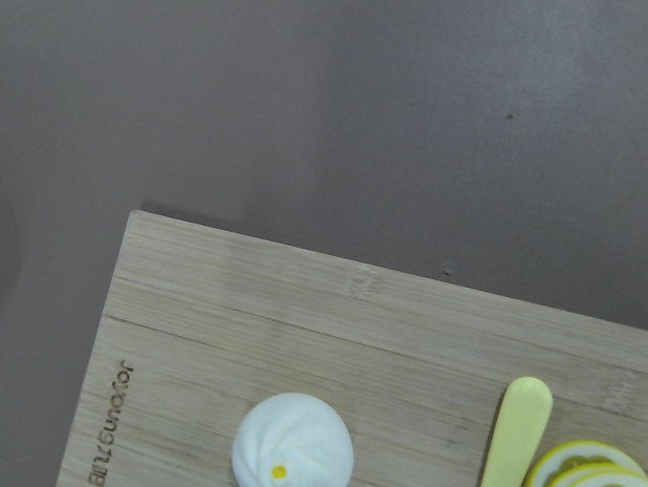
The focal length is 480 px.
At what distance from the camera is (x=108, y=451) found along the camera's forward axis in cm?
27.8

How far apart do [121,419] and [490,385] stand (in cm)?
20.5

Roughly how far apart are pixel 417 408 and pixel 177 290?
5.85 inches

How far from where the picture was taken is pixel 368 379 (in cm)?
25.7

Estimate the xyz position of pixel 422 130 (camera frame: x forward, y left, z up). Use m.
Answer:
(0.282, -0.057, 0.066)

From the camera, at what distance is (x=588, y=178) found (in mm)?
264

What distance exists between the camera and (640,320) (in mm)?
252

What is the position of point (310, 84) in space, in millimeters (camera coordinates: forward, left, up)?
(295, 8, 97)

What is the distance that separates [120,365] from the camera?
28.2 cm

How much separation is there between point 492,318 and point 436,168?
0.090 metres

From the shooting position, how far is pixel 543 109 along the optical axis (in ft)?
0.892

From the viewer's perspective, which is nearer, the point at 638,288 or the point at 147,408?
the point at 638,288

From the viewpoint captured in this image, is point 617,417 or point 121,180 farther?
point 121,180

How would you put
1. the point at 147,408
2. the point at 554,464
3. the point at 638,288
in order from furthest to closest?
the point at 147,408 > the point at 638,288 > the point at 554,464

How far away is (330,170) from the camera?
288 millimetres

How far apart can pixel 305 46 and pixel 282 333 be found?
6.82 inches

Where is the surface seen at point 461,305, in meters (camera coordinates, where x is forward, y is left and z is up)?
(0.253, -0.072, -0.033)

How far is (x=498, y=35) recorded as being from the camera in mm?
280

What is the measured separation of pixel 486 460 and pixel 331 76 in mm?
229

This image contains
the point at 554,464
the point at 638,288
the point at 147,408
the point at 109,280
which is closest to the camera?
the point at 554,464

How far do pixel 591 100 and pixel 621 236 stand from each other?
77 millimetres

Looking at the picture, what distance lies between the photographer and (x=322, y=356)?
263 millimetres

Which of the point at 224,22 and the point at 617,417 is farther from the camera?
the point at 224,22
